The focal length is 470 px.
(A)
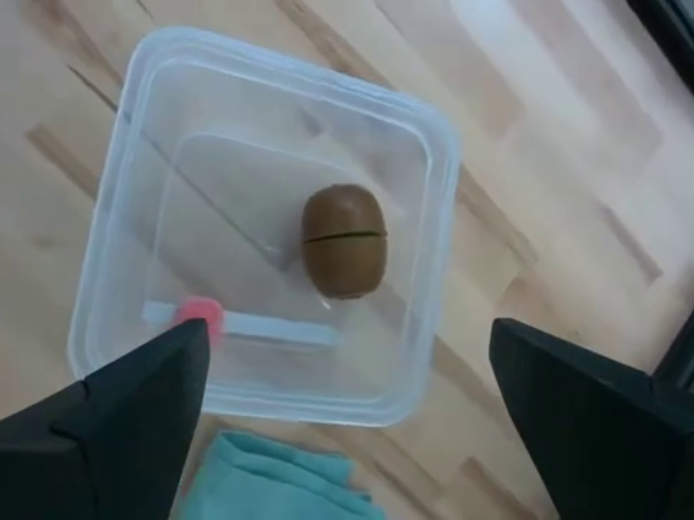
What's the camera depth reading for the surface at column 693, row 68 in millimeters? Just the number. 398
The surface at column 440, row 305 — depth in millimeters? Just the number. 326
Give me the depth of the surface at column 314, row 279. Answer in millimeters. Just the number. 261
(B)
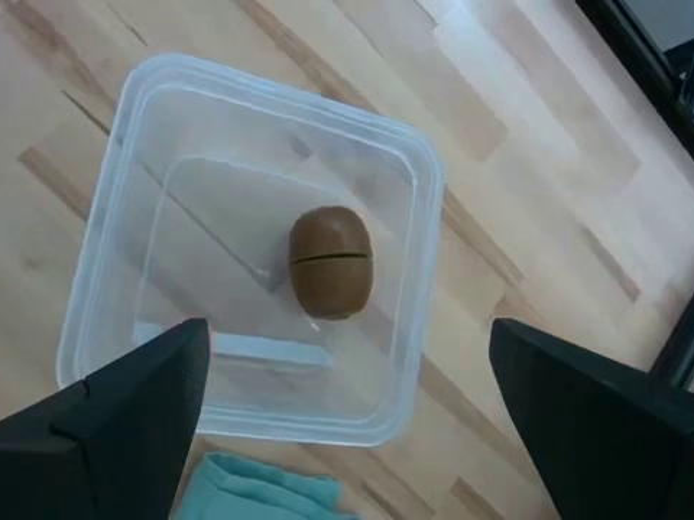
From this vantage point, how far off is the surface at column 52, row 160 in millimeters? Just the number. 251
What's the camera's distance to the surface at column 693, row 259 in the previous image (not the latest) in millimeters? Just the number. 407
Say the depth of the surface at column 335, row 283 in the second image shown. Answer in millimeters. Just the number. 256
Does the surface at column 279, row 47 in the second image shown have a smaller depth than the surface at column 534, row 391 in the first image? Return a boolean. false
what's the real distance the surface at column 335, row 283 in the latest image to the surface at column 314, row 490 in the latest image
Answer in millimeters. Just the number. 133
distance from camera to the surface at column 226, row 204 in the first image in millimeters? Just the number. 279
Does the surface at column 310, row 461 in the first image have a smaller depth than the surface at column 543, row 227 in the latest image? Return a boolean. true
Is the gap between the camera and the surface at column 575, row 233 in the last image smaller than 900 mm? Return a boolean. true
